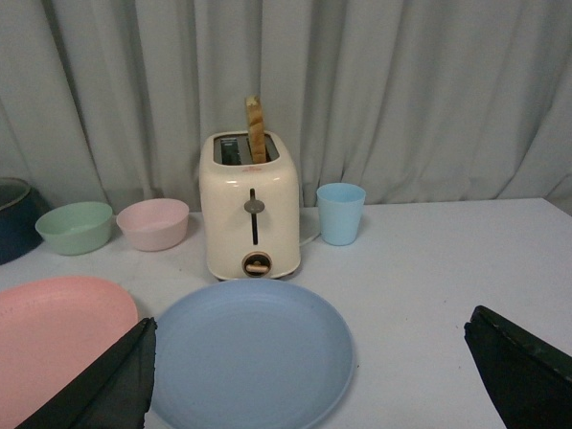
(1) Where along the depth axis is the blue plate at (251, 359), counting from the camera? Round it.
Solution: 41 centimeters
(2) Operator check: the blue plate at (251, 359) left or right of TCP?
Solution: Left
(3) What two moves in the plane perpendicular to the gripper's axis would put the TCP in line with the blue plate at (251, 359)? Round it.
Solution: Left by 2 centimeters / down by 26 centimeters
